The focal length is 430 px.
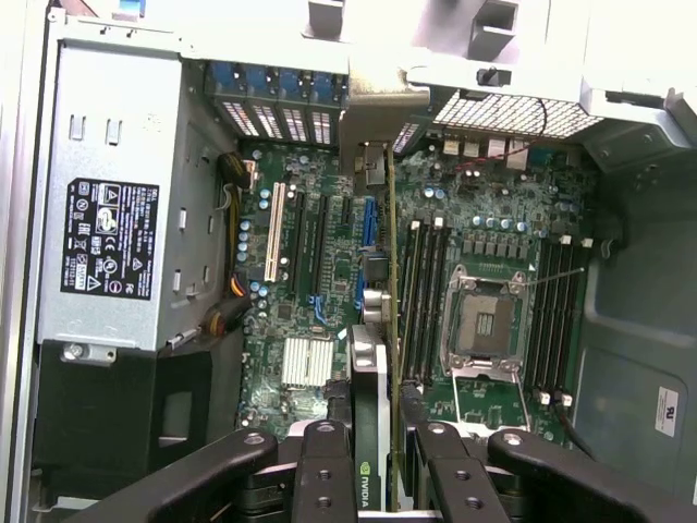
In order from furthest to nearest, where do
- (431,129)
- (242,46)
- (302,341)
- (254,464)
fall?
(302,341), (431,129), (242,46), (254,464)

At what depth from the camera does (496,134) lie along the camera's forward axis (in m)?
0.352

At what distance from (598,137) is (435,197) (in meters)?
0.133

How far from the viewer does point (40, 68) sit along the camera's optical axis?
9.15 inches

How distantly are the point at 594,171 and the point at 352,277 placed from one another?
242mm

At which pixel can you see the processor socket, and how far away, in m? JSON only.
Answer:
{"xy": [479, 320], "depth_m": 0.390}

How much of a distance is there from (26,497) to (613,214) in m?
0.469

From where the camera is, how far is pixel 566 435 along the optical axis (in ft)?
1.294

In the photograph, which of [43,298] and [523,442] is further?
[43,298]

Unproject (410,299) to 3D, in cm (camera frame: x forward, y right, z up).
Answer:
(38.5, 5.6, -2.9)

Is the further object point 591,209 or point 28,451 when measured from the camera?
point 591,209

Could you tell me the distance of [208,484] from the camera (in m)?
0.088

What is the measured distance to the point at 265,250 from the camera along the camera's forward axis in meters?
0.380

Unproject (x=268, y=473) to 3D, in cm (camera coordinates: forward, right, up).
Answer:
(9.7, -1.8, -4.7)

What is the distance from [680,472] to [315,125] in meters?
0.339

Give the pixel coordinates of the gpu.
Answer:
[378,328]

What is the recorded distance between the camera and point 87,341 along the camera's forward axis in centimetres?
23.8

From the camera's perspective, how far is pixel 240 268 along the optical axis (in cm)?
37.8

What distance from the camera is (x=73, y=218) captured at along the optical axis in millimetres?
236
